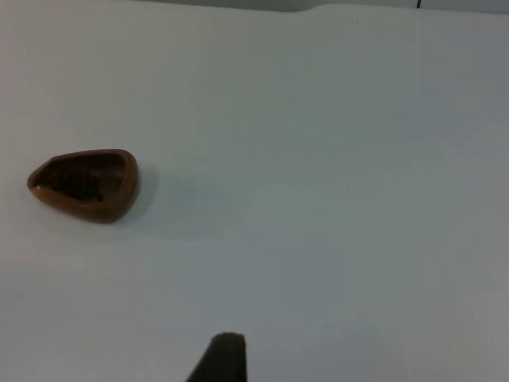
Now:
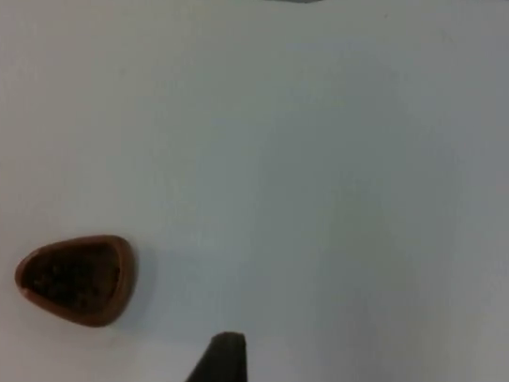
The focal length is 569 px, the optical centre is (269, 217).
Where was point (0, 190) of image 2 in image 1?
[19, 130]
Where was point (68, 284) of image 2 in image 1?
[77, 190]
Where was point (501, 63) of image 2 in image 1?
[455, 49]
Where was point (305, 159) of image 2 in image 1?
[291, 109]
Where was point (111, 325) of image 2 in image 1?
[113, 223]
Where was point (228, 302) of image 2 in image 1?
[222, 207]
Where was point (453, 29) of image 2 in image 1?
[413, 29]
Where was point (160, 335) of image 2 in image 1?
[159, 230]
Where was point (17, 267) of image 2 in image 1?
[30, 179]
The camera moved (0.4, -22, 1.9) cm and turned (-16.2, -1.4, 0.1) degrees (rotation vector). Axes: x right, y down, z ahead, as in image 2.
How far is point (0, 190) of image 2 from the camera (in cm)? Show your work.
In image 1: (19, 130)
Lens distortion: small
Corrected for the turn = (19, 130) rotated by (16.2, 1.4, -0.1) degrees = (14, -45)
Shift in y = -45 - 190 = -235 px
Pixels from centre = -45 - 217 = -262 px
Depth = (focal length * move down - pixels from centre * move ahead) / shift = (569 * (-22) - (-262) * 1.9) / (-235) = (-12518 - (-497.8)) / (-235) = -12020.2 / (-235) = 51.1 cm
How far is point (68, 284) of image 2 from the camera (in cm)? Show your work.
In image 1: (77, 190)
Lens distortion: small
Corrected for the turn = (77, 190) rotated by (16.2, 1.4, -0.1) degrees = (82, 23)
Shift in y = 23 - 284 = -261 px
Pixels from centre = 23 - 217 = -194 px
Depth = (focal length * move down - pixels from centre * move ahead) / shift = (569 * (-22) - (-194) * 1.9) / (-261) = (-12518 - (-368.6)) / (-261) = -12149.4 / (-261) = 46.5 cm
